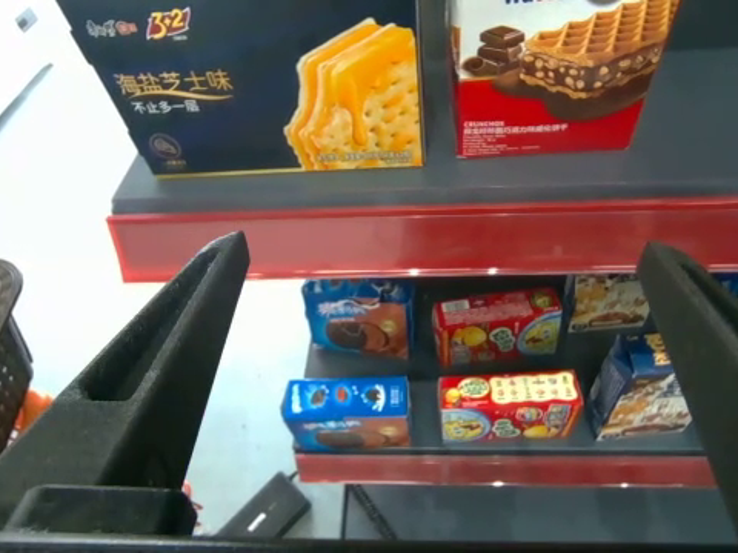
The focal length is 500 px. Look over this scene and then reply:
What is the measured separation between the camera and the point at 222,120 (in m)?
0.267

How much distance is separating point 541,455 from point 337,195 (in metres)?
0.401

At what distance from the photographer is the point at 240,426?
1.112 meters

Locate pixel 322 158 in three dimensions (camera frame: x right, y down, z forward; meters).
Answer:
(-0.025, -0.063, 0.280)

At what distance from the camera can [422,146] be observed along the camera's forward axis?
27.2 cm

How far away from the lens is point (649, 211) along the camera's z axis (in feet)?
0.839

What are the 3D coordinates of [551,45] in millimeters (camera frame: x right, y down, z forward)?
(82, -104, 230)

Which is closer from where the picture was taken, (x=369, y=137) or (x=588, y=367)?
(x=369, y=137)

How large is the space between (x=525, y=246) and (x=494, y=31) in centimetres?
10.6

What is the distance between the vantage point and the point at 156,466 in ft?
0.276

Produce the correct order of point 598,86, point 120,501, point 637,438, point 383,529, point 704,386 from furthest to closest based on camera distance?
1. point 383,529
2. point 637,438
3. point 598,86
4. point 704,386
5. point 120,501

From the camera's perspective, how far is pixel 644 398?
0.474 m

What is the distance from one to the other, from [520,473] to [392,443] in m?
0.145

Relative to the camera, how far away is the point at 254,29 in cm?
23.1

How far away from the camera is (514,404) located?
1.696 feet

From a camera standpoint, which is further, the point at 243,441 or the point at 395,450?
the point at 243,441

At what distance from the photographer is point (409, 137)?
26.5 cm

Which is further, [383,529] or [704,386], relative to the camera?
[383,529]

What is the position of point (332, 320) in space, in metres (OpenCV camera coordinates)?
(-0.040, 0.049, 0.577)

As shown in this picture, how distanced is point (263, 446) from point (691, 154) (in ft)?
3.237

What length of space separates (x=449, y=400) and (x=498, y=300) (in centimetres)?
11.8

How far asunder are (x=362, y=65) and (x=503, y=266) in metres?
0.126

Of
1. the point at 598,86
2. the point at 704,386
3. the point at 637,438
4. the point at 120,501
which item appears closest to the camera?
the point at 120,501
